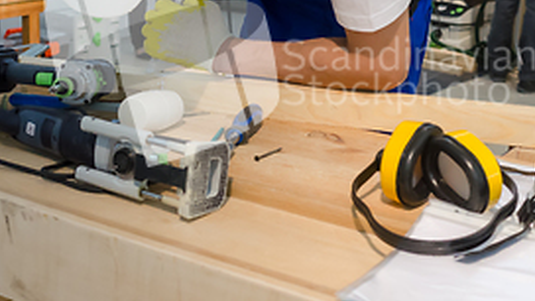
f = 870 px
(1) am i right that the spot at [329, 71] is further from camera than the spot at [189, 217]
Solution: yes
(2) depth of the wooden plank at [484, 120]
Report lengths in inches. Roughly is fine.
Solution: 53 inches
(3) Taking depth into account, what's the distance between the ear muff headband at [417, 185] and the wooden plank at [484, 120] (inches)? Roughly is fine.
Solution: 13 inches
(4) What's the depth of the ear muff headband at [417, 185] in this frame (inches)? Roughly is fine.
Solution: 42 inches
